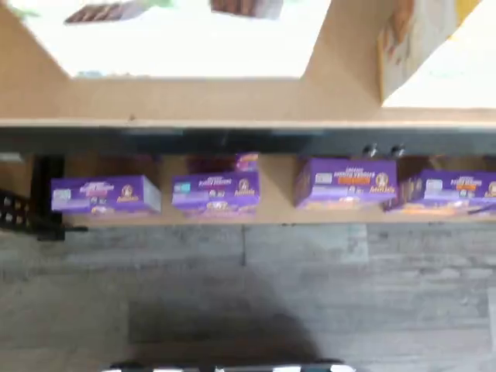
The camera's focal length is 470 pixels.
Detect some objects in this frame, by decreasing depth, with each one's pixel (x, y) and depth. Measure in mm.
1. purple snack box: [248, 161], 887 mm
2. purple snack box: [443, 193], 779 mm
3. purple snack box: [322, 184], 760 mm
4. purple snack box: [227, 194], 751 mm
5. purple snack box: [124, 194], 744 mm
6. white box: [171, 39], 240 mm
7. white box: [432, 53], 221 mm

